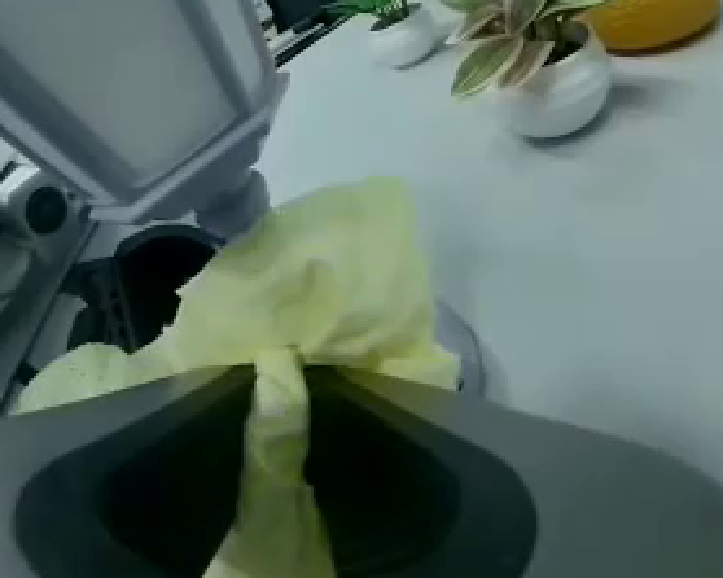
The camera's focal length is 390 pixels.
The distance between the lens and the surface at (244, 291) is 4in.
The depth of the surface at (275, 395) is 4in.
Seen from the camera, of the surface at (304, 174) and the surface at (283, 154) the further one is the surface at (283, 154).
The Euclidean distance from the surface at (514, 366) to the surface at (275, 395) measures 3in.
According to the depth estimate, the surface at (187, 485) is 3in from the camera.
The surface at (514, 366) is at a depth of 5in.
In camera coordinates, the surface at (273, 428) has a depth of 4in.
